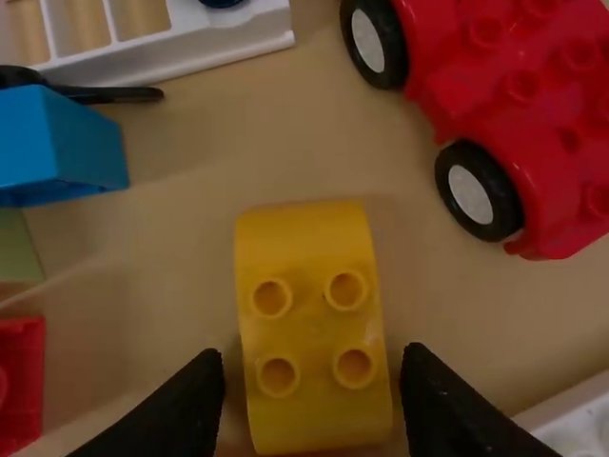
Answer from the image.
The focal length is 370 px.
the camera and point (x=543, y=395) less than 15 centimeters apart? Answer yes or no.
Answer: yes
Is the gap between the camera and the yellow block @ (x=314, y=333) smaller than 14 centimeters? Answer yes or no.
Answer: yes
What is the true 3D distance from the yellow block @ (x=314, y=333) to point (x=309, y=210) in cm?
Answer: 2.9 centimeters
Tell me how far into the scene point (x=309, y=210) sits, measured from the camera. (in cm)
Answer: 9.0 centimeters
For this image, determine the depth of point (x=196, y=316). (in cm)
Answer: 10.3 centimeters
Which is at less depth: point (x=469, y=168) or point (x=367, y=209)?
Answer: point (x=469, y=168)
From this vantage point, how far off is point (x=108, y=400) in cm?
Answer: 10.0 centimeters
